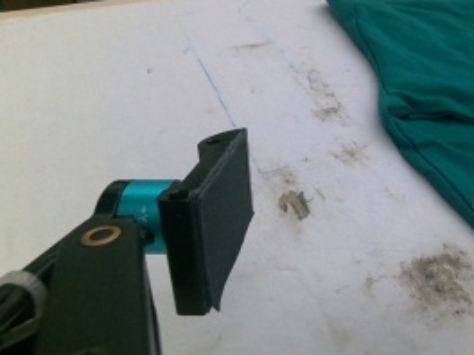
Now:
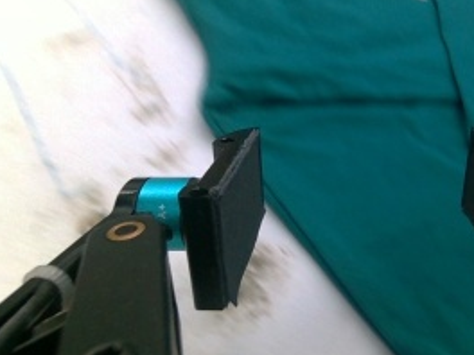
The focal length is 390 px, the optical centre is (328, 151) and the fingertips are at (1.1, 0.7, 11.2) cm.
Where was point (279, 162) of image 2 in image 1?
[464, 172]
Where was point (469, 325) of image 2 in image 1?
out of view
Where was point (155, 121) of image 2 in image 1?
[335, 121]
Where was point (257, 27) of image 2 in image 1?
[421, 51]
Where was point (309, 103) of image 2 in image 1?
out of view
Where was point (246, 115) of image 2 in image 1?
[424, 126]
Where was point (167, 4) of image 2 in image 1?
[331, 24]
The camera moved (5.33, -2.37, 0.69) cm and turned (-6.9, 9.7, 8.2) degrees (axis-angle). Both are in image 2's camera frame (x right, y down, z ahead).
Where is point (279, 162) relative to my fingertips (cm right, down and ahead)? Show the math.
Same point in image 1: (464, 172)
Lens distortion: small
With the camera's turn undone = (464, 172) rotated by (6.9, -9.7, -8.2) degrees = (392, 111)
Shift in x = 392 - 279 = 113 px
Pixels from centre = 392 - 328 = 64 px
Depth = (focal length × move right - pixels from centre × move ahead) / shift = (390 × 5.33 - 64 × 0.69) / 113 = (2078.7 - 44.16) / 113 = 2034.54 / 113 = 18.0 cm
Right of the camera = (x - centre x) × depth / focal length = (279 - 328) × 18.0 / 390 = -2.3 cm
Down from the camera = (y - centre y) × depth / focal length = (162 - 151) × 18.0 / 390 = 0.5 cm
From the fingertips = (right, down, depth) - fingertips = (-2.3, 0.5, 18.0) - (1.1, 0.7, 11.2) = (-3.4, -0.2, 6.8) cm
Between the fingers? no
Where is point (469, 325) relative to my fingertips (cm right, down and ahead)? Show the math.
Same point in image 1: out of view, so can't triangulate
Depth ≈ 13.4 cm
Right of the camera = (x - centre x) × depth / focal length = (469 - 328) × 13.4 / 390 = 4.8 cm
Down from the camera = (y - centre y) × depth / focal length = (325 - 151) × 13.4 / 390 = 6.0 cm
From the fingertips = (right, down, depth) - fingertips = (4.8, 6.0, 13.4) - (1.1, 0.7, 11.2) = (3.7, 5.3, 2.2) cm
Between the fingers? no
